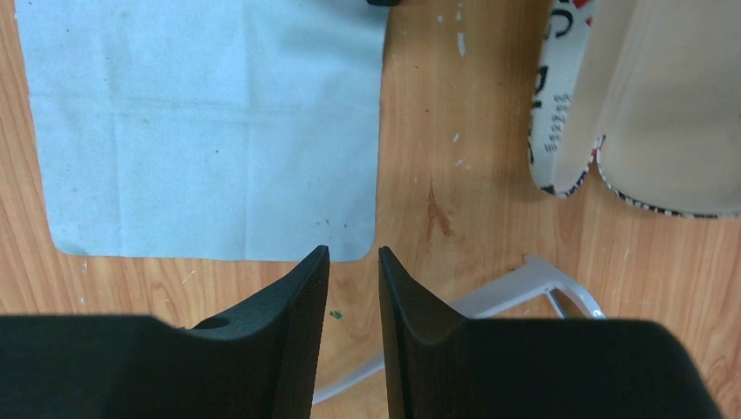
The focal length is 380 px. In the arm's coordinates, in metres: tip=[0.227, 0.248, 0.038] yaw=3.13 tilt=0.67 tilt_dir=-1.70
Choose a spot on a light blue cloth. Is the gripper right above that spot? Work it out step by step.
Light blue cloth: pixel (210, 131)
Where the gripper would land: (349, 240)
Gap right in the image ≈ -0.058 m
Gap up in the image ≈ 0.049 m
Image right, in the arm's axes = (cos(yaw), sin(yaw)) = (cos(3.13), sin(3.13)) = (-1.000, 0.012)
Image up, in the arm's axes = (-sin(yaw), cos(yaw)) = (-0.012, -1.000)
Move = gap right * image right + gap up * image up = -0.058 * (-1.000, 0.012) + 0.049 * (-0.012, -1.000) = (0.057, -0.050) m
Target = tip + move = (0.227, 0.248) + (0.057, -0.050) = (0.284, 0.198) m
Length of the move = sqrt(0.057^2 + (-0.050)^2) = 0.076 m
Lined up (within 0.02 m)? 0.076 >= 0.02, so no
